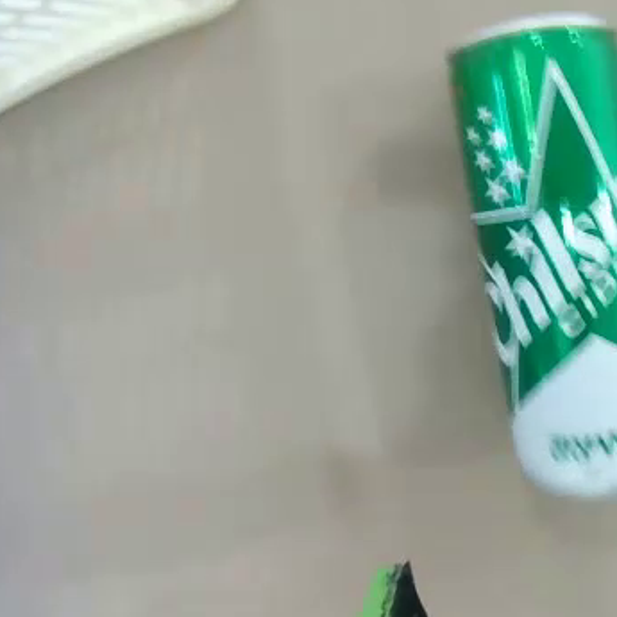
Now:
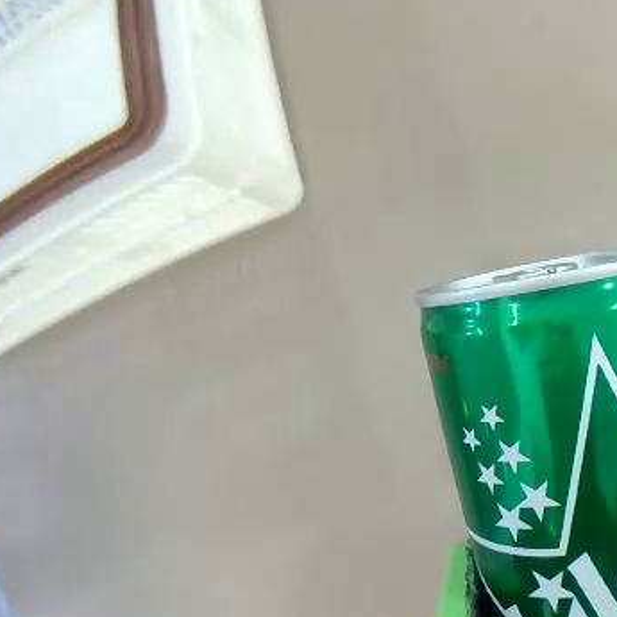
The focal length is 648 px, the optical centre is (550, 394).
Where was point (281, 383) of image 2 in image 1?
[169, 339]
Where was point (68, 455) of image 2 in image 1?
out of view
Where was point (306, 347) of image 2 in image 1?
[218, 276]
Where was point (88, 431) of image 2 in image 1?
out of view
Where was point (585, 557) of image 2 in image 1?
moved
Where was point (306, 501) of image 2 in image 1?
[209, 546]
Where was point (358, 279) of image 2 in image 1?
[328, 155]
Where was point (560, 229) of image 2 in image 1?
out of view
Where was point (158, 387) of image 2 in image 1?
out of view
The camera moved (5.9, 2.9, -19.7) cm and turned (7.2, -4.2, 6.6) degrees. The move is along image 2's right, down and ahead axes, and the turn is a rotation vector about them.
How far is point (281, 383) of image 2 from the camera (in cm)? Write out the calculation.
In image 1: (169, 339)
Lens distortion: too large to triangulate
Depth by eye ~ 41.2 cm
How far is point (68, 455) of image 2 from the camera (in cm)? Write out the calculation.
In image 1: out of view, so can't triangulate
Depth by eye ~ 40.5 cm
